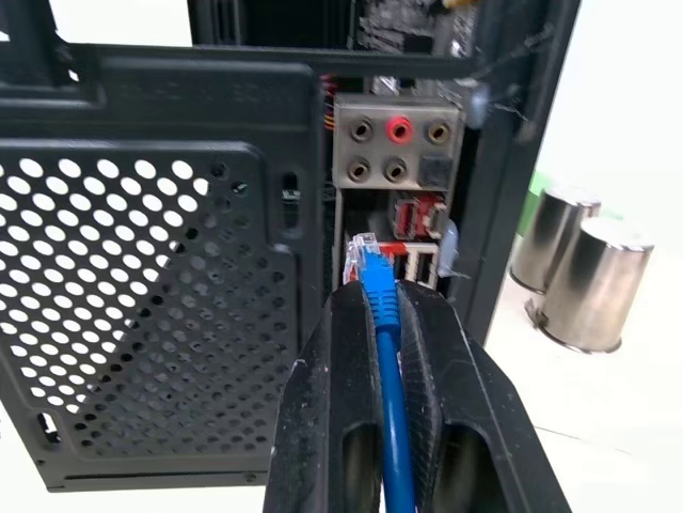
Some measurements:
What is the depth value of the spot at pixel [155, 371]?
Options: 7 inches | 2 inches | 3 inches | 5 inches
7 inches
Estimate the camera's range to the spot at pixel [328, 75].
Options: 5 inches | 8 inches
5 inches
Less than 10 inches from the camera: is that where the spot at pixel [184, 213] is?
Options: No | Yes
Yes
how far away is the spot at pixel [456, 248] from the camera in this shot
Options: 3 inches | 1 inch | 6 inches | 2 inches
6 inches
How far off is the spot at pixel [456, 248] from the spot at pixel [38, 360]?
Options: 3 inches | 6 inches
6 inches
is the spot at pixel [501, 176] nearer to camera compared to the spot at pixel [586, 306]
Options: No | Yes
Yes
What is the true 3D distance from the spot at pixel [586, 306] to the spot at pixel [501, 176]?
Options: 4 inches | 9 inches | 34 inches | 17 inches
9 inches
